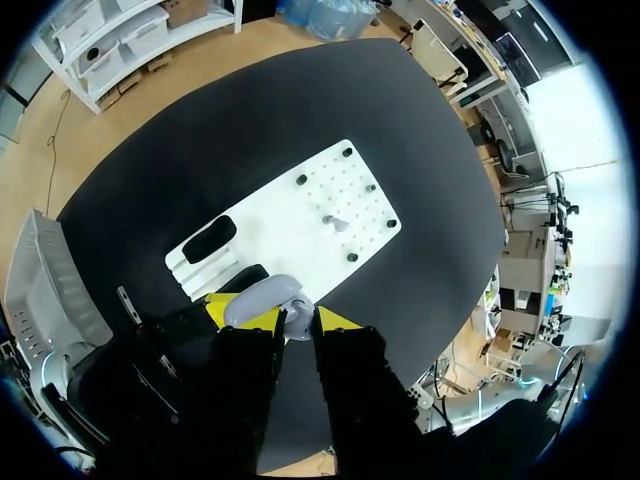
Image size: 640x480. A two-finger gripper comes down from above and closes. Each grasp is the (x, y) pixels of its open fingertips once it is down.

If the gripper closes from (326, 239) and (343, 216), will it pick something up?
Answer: Yes

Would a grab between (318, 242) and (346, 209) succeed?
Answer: Yes

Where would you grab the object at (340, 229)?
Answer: [[323, 235], [339, 214]]

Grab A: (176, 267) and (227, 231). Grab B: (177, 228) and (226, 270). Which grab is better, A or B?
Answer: B

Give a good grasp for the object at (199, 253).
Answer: [[200, 222], [223, 258]]

